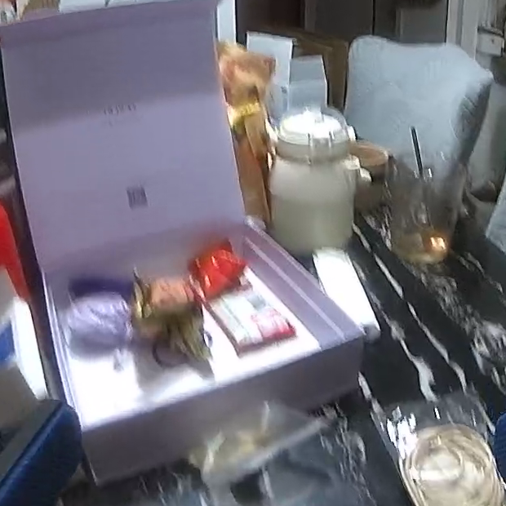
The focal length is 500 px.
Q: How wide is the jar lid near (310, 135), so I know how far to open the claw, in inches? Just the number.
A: 3.2
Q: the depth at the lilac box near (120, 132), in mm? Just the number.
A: 465
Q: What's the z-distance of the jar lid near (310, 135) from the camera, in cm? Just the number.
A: 49.9
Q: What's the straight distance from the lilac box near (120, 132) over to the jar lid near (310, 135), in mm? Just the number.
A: 191
